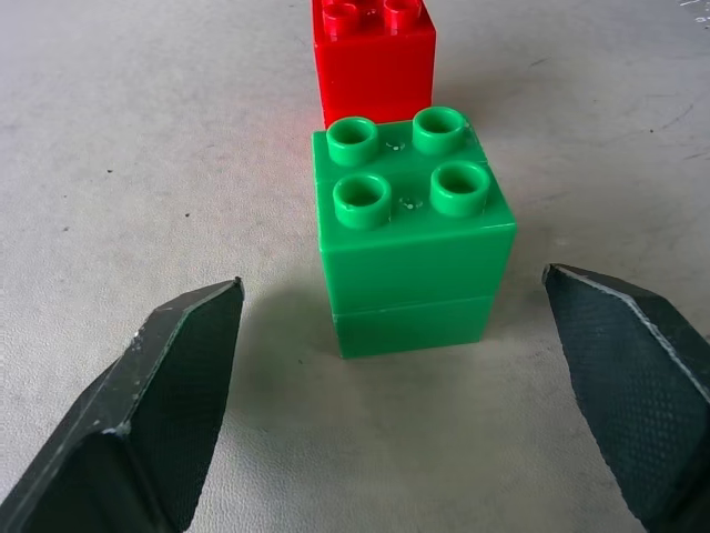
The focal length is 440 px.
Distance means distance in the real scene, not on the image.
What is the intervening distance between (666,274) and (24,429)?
150 mm

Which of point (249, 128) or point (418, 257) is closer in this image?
point (418, 257)

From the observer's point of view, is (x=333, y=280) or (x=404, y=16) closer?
(x=333, y=280)

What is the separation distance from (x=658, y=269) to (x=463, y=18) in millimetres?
137

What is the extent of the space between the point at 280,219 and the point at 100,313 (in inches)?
2.04

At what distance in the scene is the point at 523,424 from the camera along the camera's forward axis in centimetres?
8.9

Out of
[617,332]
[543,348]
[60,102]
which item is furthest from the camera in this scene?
[60,102]

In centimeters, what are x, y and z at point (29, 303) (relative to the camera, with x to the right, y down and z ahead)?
(-8.4, 0.9, 11.1)

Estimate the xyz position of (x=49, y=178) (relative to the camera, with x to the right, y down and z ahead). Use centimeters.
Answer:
(-10.0, -3.0, 14.1)

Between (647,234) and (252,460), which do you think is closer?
(252,460)

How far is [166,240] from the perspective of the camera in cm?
12.2

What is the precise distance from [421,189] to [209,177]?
0.081 metres

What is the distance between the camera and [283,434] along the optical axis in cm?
8.9

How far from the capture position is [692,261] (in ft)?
0.352

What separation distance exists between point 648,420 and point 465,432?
0.034 metres

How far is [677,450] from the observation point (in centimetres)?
6.0

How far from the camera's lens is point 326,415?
92 millimetres

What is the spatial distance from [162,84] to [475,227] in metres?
0.154

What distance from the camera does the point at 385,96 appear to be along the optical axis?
120mm

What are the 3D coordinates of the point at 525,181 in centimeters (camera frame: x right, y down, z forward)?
(5.0, -2.6, 12.9)

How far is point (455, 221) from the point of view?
72mm

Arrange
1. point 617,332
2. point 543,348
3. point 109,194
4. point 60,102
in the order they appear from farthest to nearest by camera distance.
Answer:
point 60,102 → point 109,194 → point 543,348 → point 617,332

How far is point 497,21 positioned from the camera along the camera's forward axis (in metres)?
0.184
